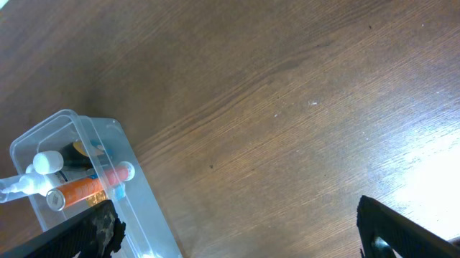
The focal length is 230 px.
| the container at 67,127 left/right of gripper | Left. |
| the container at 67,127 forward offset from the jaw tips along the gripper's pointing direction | 24 cm. |
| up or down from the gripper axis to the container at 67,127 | Down. |
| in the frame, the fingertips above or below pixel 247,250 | Above. |
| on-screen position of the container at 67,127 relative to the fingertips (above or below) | Above. |
